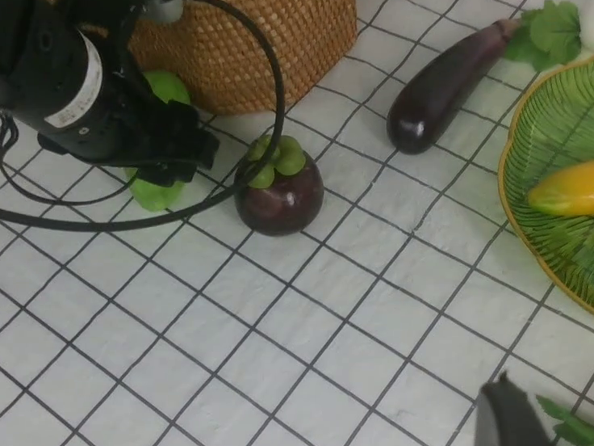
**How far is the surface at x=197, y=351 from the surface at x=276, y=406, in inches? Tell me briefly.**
roughly 2.6 in

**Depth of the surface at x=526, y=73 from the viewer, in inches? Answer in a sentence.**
The surface at x=526, y=73 sits about 23.0 in away.

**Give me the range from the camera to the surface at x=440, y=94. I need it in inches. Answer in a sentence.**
The surface at x=440, y=94 sits about 21.0 in away.

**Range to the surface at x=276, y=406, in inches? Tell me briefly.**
About 17.7 in.

